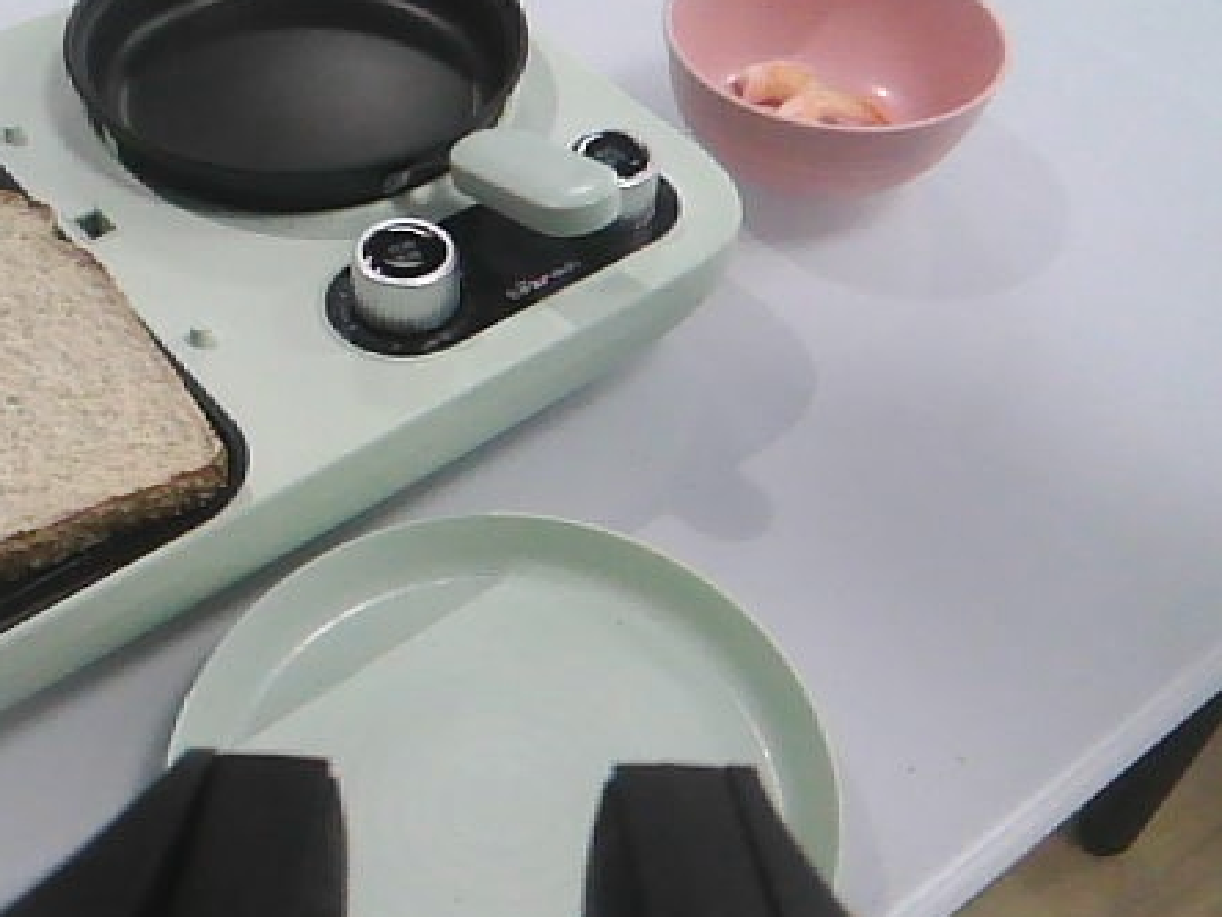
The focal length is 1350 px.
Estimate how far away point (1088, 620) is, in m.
0.432
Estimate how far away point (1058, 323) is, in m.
0.518
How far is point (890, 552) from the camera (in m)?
0.449
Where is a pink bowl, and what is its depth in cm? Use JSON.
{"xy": [890, 31], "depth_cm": 57.7}
